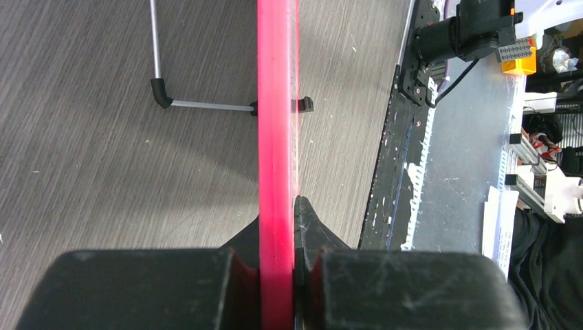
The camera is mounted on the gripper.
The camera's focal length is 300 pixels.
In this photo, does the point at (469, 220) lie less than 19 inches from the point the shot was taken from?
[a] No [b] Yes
a
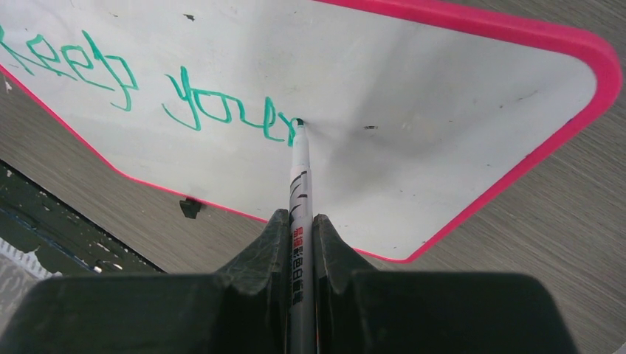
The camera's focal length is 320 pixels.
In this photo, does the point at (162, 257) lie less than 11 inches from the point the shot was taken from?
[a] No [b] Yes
a
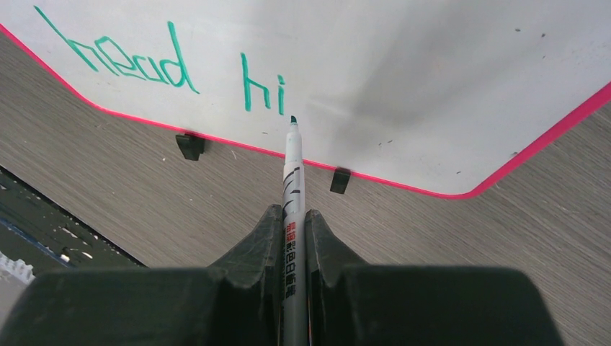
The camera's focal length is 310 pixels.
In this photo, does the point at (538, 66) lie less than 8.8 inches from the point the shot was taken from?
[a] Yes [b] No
a
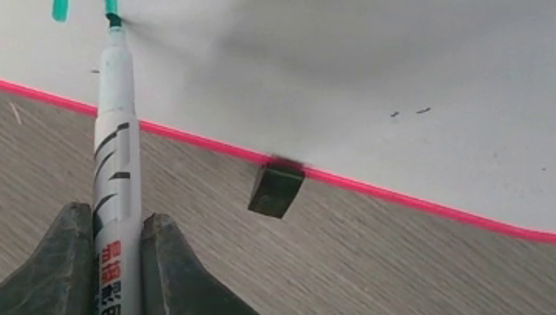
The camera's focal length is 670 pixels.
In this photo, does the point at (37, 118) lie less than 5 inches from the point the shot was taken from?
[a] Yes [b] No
b
